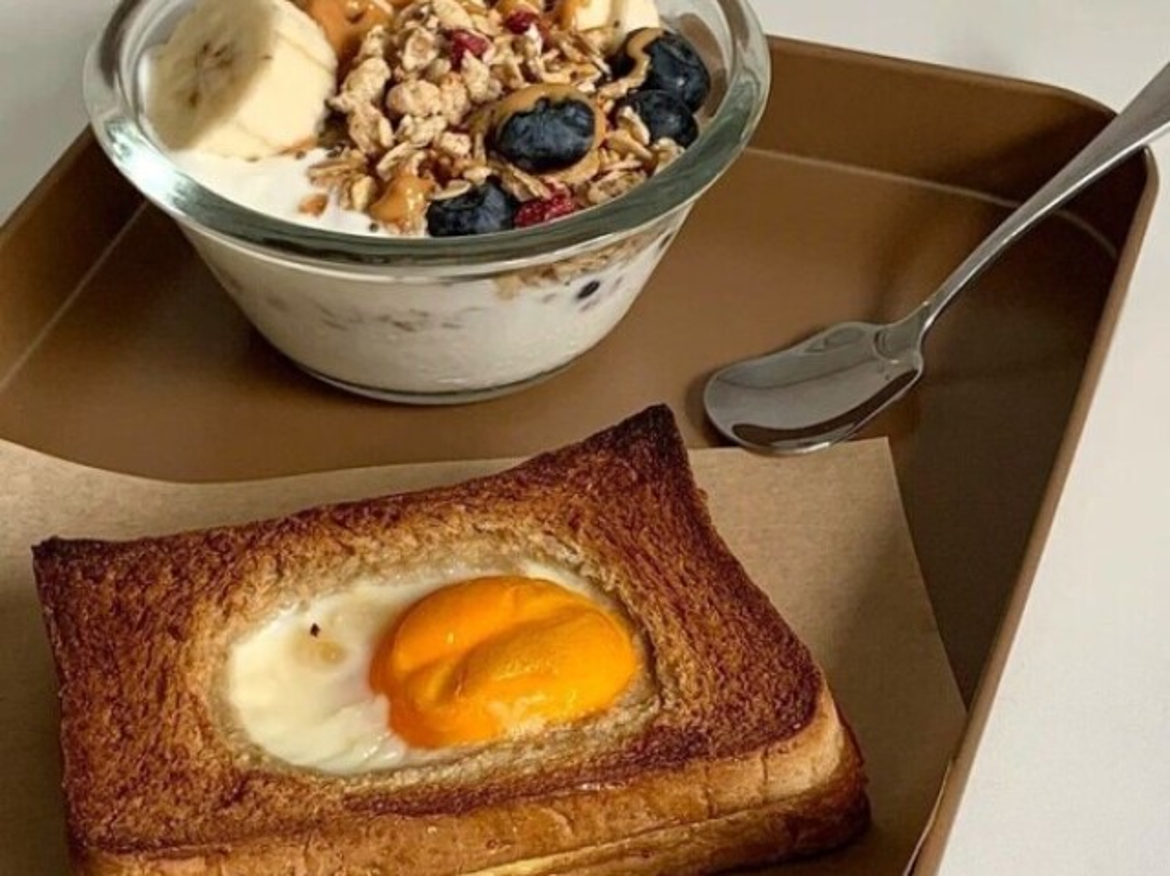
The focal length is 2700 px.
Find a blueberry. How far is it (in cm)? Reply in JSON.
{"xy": [547, 134], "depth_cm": 46.6}
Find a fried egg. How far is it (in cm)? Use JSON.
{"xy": [426, 668], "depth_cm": 41.2}
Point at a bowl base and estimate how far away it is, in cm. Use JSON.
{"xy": [434, 397], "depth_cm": 49.9}
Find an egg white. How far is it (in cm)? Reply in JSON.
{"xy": [331, 673], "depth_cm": 42.0}
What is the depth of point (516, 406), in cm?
50.2
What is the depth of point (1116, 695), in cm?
45.6
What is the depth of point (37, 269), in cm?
50.4
